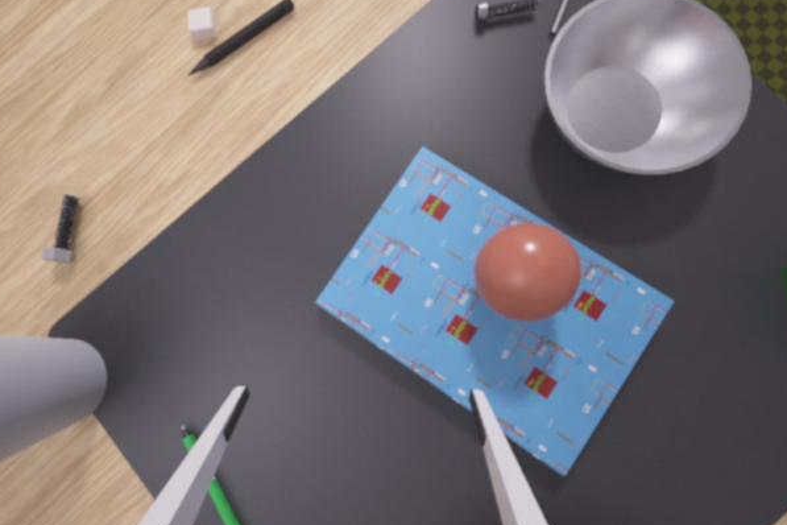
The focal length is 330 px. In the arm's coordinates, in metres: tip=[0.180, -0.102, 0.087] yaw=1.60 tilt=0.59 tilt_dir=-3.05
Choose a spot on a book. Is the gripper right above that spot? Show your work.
Book: pixel (475, 346)
Going straight down, the gripper lands at: (376, 355)
Offset right in the image ≈ 0.066 m
Offset up in the image ≈ 0.009 m
Image right, in the arm's axes = (cos(yaw), sin(yaw)) = (cos(1.60), sin(1.60)) = (-0.029, 1.000)
Image up, in the arm's axes = (-sin(yaw), cos(yaw)) = (-1.000, -0.029)
Move = offset right × image right + offset up × image up = 0.066 × (-0.029, 1.000) + 0.009 × (-1.000, -0.029) = (-0.011, 0.066) m
Goal = tip + move = (0.180, -0.102) + (-0.011, 0.066) = (0.169, -0.036) m
Length of the move = √((-0.011)² + 0.066²) = 0.067 m
Lined up (within 0.02 m)? 0.067 ≥ 0.02, so no
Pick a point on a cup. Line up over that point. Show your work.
Cup: pixel (20, 393)
Going straight down, the gripper lands at: (376, 355)
Offset right in the image ≈ -0.192 m
Offset up in the image ≈ -0.016 m
Image right, in the arm's axes = (cos(yaw), sin(yaw)) = (cos(1.60), sin(1.60)) = (-0.029, 1.000)
Image up, in the arm's axes = (-sin(yaw), cos(yaw)) = (-1.000, -0.029)
Move = offset right × image right + offset up × image up = -0.192 × (-0.029, 1.000) + (-0.016) × (-1.000, -0.029) = (0.022, -0.192) m
Goal = tip + move = (0.180, -0.102) + (0.022, -0.192) = (0.202, -0.294) m
Length of the move = √(0.022² + (-0.192)²) = 0.193 m
Lined up to begin with (within 0.02 m)? 0.193 ≥ 0.02, so no
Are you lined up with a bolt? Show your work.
Bolt: pixel (63, 232)
Going straight down, the gripper lands at: (376, 355)
Offset right in the image ≈ -0.237 m
Offset up in the image ≈ 0.087 m
Image right, in the arm's axes = (cos(yaw), sin(yaw)) = (cos(1.60), sin(1.60)) = (-0.029, 1.000)
Image up, in the arm's axes = (-sin(yaw), cos(yaw)) = (-1.000, -0.029)
Move = offset right × image right + offset up × image up = -0.237 × (-0.029, 1.000) + 0.087 × (-1.000, -0.029) = (-0.080, -0.240) m
Goal = tip + move = (0.180, -0.102) + (-0.080, -0.240) = (0.100, -0.342) m
Length of the move = √((-0.080)² + (-0.240)²) = 0.253 m
Lined up (within 0.02 m)? 0.253 ≥ 0.02, so no
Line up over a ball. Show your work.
Ball: pixel (527, 272)
Going straight down, the gripper lands at: (376, 355)
Offset right in the image ≈ 0.081 m
Offset up in the image ≈ 0.052 m
Image right, in the arm's axes = (cos(yaw), sin(yaw)) = (cos(1.60), sin(1.60)) = (-0.029, 1.000)
Image up, in the arm's axes = (-sin(yaw), cos(yaw)) = (-1.000, -0.029)
Move = offset right × image right + offset up × image up = 0.081 × (-0.029, 1.000) + 0.052 × (-1.000, -0.029) = (-0.054, 0.079) m
Goal = tip + move = (0.180, -0.102) + (-0.054, 0.079) = (0.126, -0.023) m
Length of the move = √((-0.054)² + 0.079²) = 0.096 m
Lined up to begin with (within 0.02 m)? 0.096 ≥ 0.02, so no
